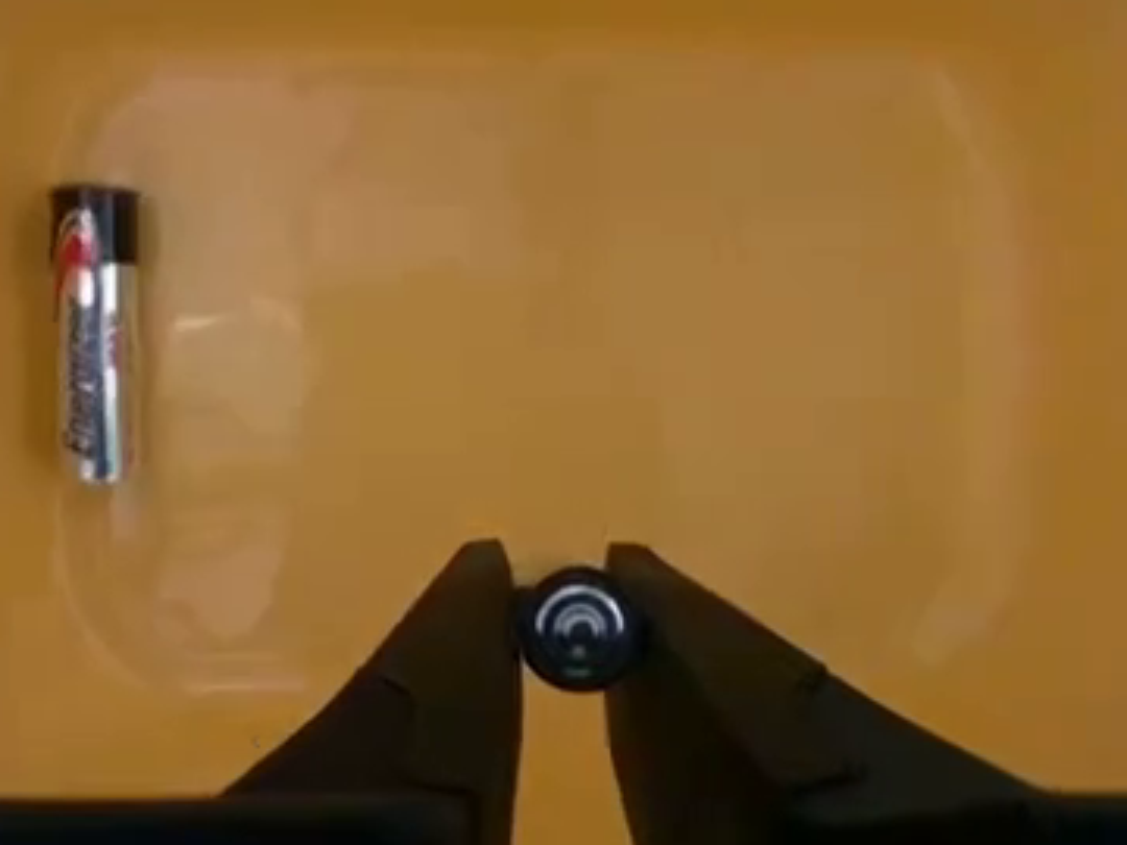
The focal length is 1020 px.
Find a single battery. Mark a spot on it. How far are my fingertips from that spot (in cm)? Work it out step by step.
Where the fingertips would meet: pixel (562, 597), depth: about 11.0 cm
Single battery: pixel (574, 630), depth: about 9.1 cm
Forward = object depth - fingertip depth = 9.1 - 11.0 = -1.9 cm
Right of the fingertips: about -0.1 cm
Down from the fingertips: about 0.0 cm
Total distance = sqrt(forward^2 + right^2 + down^2) = sqrt((-1.9)^2 + (-0.1)^2 + 0.0^2) = 1.9 cm
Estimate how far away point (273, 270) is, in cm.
18.0
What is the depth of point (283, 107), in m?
0.177
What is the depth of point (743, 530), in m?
0.191
